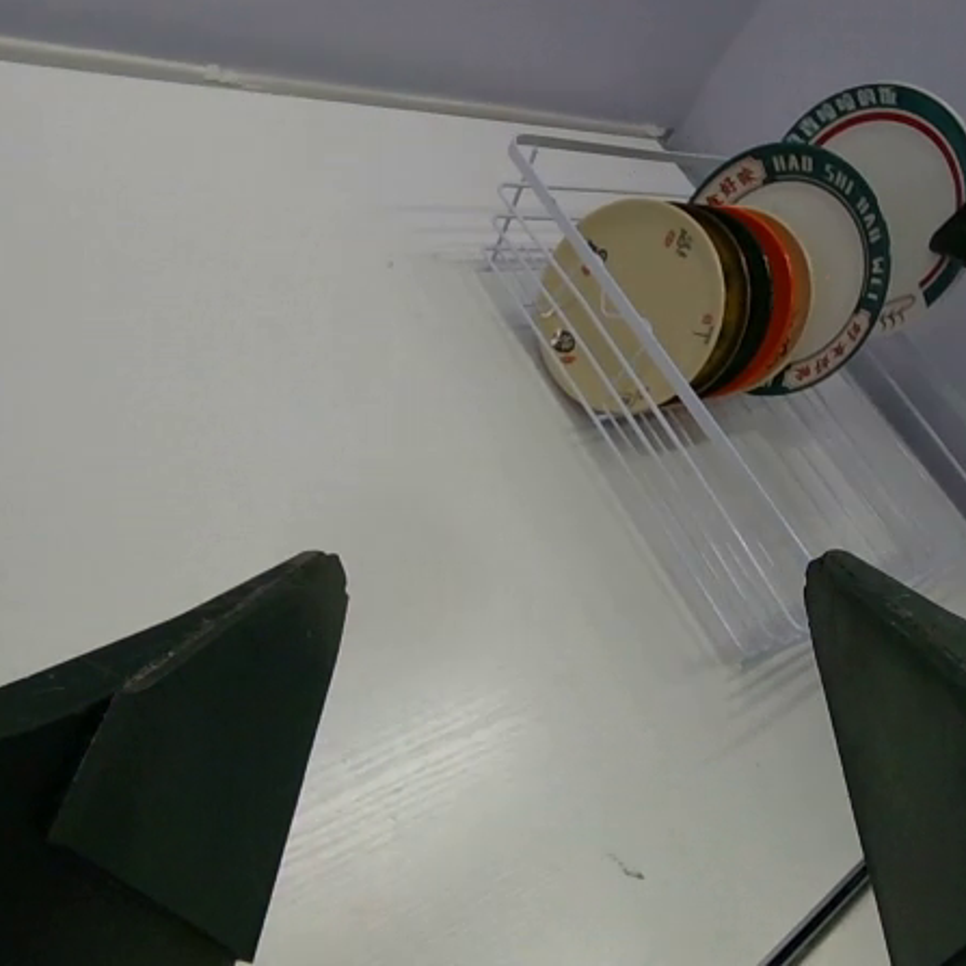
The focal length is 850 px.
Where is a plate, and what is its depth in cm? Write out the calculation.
Position in the image: (895, 132)
Edge pixels: (854, 88), (950, 283)
Size in pixels = sqrt((950 - 854)^2 + (283 - 88)^2) = 217 px
True size ≈ 16.6 cm
Depth = focal length * true size / size in pixels = 850 * 16.6 / 217 = 65.0 cm
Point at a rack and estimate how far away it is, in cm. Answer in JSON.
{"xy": [871, 463], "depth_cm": 79.3}
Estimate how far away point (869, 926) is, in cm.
47.9
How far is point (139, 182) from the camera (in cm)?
53.8
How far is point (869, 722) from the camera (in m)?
0.11
